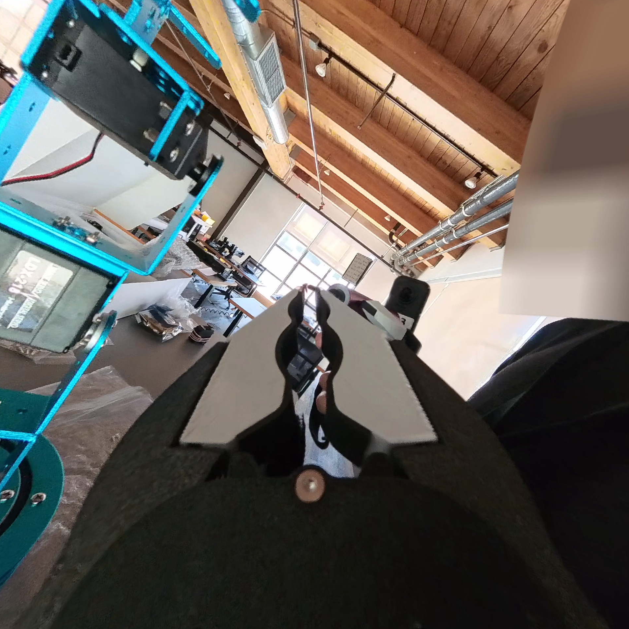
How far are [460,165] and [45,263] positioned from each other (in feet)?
12.796

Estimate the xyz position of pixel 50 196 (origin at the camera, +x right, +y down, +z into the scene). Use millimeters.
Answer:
(-547, -244, 548)

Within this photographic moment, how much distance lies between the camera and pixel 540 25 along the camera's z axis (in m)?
1.639

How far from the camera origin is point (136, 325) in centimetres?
51.3

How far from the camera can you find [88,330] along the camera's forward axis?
4.93 inches

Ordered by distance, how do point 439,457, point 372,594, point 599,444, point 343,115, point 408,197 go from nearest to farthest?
point 372,594 < point 439,457 < point 599,444 < point 343,115 < point 408,197

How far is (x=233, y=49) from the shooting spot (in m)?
2.976

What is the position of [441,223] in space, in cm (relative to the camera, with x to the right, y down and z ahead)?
(160.2, -115.0, 333.6)

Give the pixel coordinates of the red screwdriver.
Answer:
(357, 299)

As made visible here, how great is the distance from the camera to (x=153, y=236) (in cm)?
254.1

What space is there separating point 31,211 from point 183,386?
0.304 ft

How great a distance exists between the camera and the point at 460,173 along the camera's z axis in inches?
126.29

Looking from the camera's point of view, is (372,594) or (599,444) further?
(599,444)

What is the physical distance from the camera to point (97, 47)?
0.098 metres

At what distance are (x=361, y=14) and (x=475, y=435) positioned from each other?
3.304 meters

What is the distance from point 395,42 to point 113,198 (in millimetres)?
2746

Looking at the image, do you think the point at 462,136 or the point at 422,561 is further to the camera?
the point at 462,136

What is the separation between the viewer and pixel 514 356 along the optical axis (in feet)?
1.135
